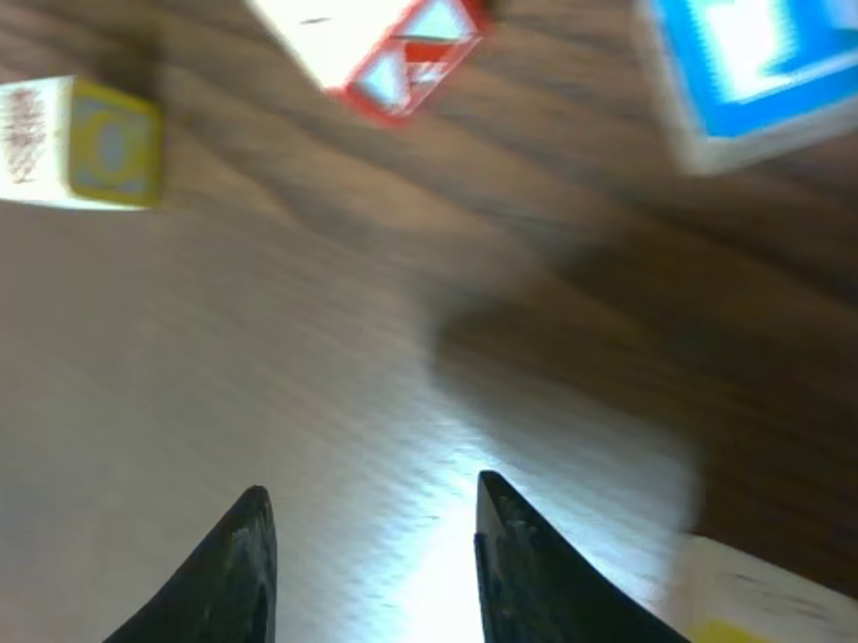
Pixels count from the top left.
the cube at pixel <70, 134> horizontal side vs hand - left
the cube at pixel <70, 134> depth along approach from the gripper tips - 3.0 inches
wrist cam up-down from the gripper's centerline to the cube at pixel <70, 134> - up by 2.1 inches
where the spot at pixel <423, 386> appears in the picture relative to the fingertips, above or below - above
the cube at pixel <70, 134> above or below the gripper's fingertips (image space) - above
